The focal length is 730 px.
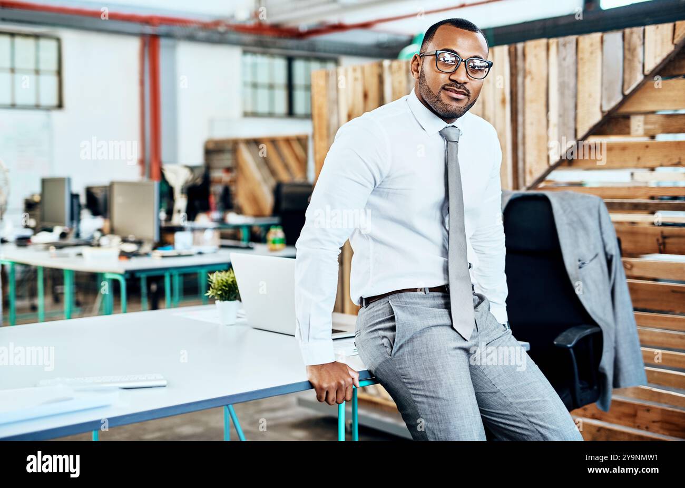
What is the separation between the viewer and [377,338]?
76.1 inches

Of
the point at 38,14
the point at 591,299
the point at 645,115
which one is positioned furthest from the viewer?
the point at 38,14

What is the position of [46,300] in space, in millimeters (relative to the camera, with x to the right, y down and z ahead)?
(-3471, 661, 8508)

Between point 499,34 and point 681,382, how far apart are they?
8.41m

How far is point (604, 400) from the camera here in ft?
9.21

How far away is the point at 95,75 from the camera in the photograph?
434 inches

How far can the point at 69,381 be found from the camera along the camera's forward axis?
1755 mm

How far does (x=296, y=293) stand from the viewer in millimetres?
1899

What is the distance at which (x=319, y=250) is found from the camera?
185cm

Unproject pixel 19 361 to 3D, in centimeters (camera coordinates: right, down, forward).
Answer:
(-89, 32, 200)

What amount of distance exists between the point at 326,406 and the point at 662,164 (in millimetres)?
2268

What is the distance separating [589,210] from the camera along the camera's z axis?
2812 mm

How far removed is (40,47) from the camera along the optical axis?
1058 cm

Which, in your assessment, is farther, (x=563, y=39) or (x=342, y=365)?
(x=563, y=39)

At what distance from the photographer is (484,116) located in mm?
3918

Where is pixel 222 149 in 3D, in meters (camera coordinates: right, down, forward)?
(-1.97, -1.56, 11.93)

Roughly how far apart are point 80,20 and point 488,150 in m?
9.77

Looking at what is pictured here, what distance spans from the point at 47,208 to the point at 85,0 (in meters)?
5.33

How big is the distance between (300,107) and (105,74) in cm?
374

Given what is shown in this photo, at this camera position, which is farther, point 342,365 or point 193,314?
point 193,314

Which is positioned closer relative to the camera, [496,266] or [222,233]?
[496,266]

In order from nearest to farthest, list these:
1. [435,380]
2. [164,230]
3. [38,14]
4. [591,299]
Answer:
[435,380]
[591,299]
[164,230]
[38,14]

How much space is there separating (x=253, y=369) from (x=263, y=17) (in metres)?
9.65
